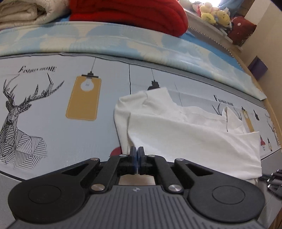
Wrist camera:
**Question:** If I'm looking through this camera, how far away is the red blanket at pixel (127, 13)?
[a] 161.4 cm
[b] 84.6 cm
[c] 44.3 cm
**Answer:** c

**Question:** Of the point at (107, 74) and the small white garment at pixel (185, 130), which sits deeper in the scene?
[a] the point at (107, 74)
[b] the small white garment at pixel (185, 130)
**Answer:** a

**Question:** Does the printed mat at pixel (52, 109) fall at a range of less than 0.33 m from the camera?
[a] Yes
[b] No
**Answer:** a

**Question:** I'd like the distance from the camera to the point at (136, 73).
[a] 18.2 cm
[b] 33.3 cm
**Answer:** b

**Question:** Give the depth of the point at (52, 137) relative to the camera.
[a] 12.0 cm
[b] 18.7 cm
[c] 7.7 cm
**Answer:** b

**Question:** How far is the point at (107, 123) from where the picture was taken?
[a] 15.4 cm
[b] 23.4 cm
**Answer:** b

